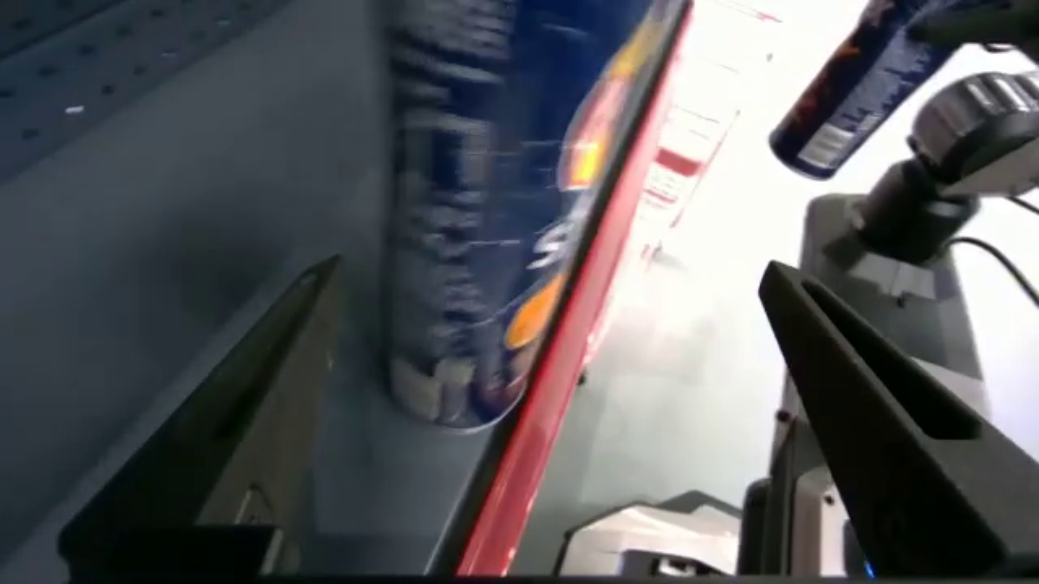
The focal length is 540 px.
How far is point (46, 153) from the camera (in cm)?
29.3
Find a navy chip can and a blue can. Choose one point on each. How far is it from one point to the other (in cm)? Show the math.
Navy chip can: at (517, 70), depth ≈ 12.0 cm
Blue can: at (882, 64), depth ≈ 37.4 cm
Difference across the image ≈ 28.2 cm
Depth difference = 37.4 - 12.0 = 25.4 cm
Total distance = √(difference across the image² + depth difference²) = √(28.2² + 25.4²) = 38.0 cm
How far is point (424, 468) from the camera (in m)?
0.23
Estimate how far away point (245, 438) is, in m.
0.08
